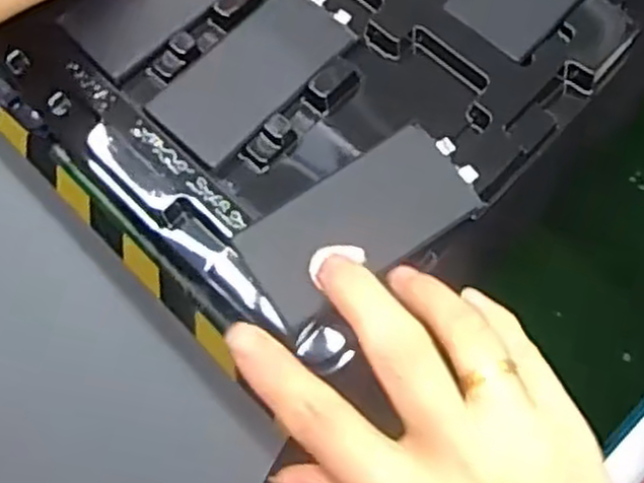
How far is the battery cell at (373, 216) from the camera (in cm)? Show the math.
Opposite edges: (259, 287), (452, 163)
True span: about 8.6 cm
Span in pixels = sqrt((452 - 259)^2 + (287 - 163)^2) = 229 px
Focal length: about 780 px
Distance = focal length * true span / span in pixels = 780 * 8.6 / 229 = 29.3 cm
